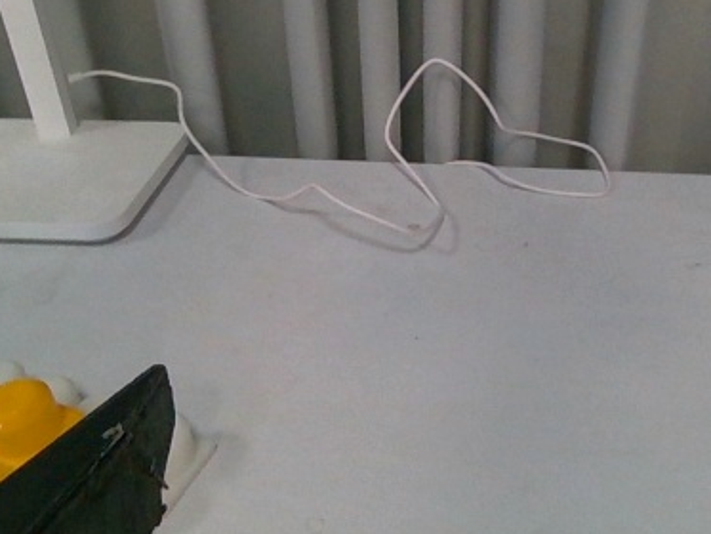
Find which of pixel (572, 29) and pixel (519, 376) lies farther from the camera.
pixel (572, 29)
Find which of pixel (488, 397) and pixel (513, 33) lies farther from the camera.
pixel (513, 33)
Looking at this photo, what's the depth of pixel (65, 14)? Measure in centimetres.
around 60.5 cm
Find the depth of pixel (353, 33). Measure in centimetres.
around 58.8 cm
